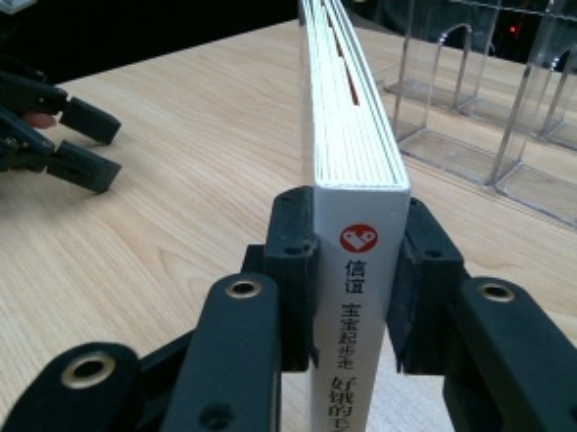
The range from the camera to pixel (378, 417) is 16.6 centimeters.
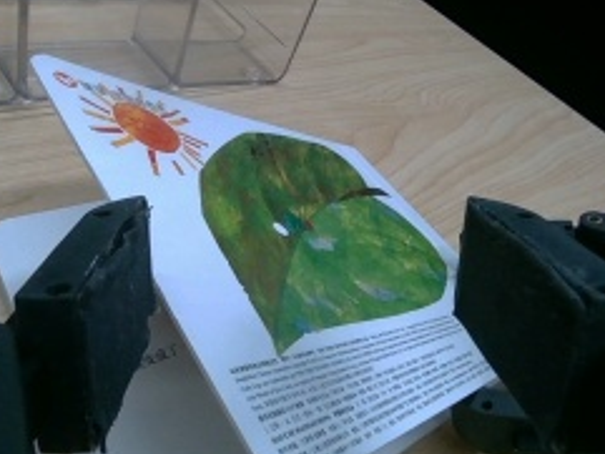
The range from the camera to pixel (370, 8) is 49.6 centimeters.
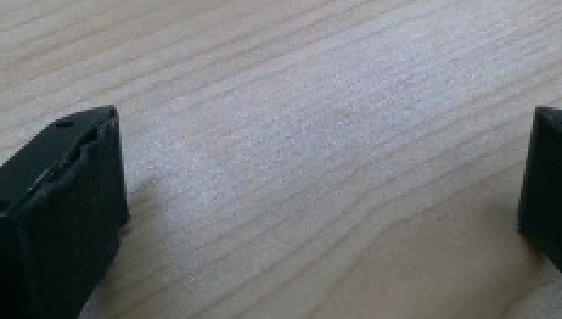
The range from the camera to pixel (456, 193) is 10.8 centimeters.
